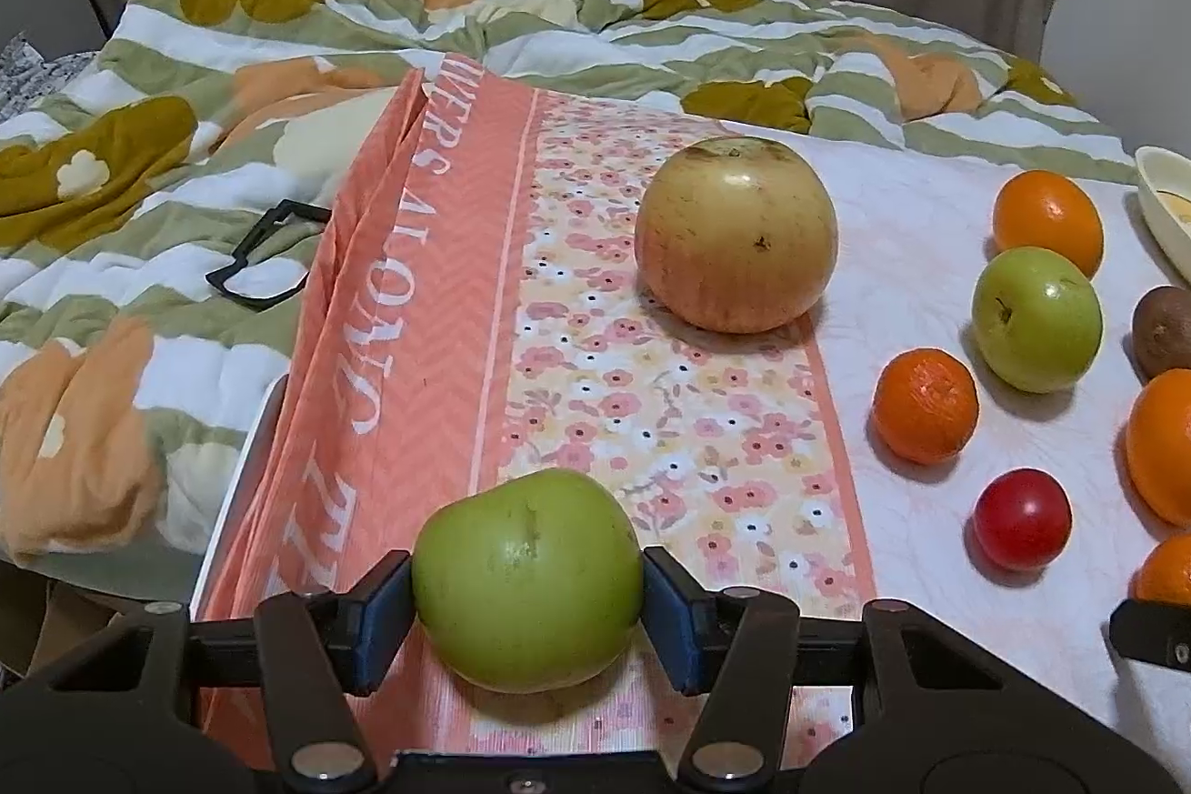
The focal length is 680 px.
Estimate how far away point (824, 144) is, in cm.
32.5
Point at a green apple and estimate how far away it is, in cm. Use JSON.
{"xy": [525, 575], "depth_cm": 12.6}
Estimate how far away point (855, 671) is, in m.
0.09
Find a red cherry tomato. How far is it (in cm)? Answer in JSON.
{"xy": [1025, 514], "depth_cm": 15.5}
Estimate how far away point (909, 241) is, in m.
0.27
